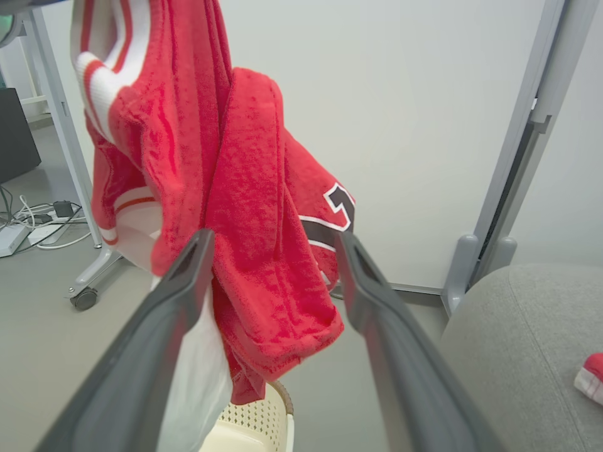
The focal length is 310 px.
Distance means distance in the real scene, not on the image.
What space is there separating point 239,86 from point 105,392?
0.419ft

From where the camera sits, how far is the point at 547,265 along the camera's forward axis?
45.7 cm

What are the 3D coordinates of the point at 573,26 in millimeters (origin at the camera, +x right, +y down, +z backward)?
(438, -321, -492)

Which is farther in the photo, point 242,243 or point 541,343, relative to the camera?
point 541,343

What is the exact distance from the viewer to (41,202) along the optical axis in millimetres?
1256

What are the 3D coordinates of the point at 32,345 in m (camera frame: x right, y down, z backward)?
(-0.645, 0.289, -0.667)

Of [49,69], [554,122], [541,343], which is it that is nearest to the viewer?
[541,343]

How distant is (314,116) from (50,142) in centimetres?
233.1

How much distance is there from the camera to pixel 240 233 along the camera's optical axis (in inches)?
5.19

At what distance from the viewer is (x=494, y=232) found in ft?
2.298

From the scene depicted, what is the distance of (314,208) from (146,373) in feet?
0.356

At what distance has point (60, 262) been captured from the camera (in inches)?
37.16

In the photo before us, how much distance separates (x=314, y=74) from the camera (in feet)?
1.908

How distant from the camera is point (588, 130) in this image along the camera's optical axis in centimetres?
56.4

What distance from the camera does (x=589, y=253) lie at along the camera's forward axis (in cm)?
68.6

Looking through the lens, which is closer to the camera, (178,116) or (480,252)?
(178,116)

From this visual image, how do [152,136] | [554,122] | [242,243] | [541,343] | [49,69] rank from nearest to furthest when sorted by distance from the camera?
[152,136] < [242,243] < [541,343] < [554,122] < [49,69]

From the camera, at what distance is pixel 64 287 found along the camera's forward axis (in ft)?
2.765

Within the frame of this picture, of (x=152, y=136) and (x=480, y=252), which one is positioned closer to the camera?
(x=152, y=136)

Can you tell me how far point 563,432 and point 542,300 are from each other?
0.536ft

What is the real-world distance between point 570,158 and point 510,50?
239 millimetres

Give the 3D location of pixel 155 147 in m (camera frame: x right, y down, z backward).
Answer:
(-0.049, -0.026, -0.098)

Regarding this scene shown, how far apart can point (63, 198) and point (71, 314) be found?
32.30 inches
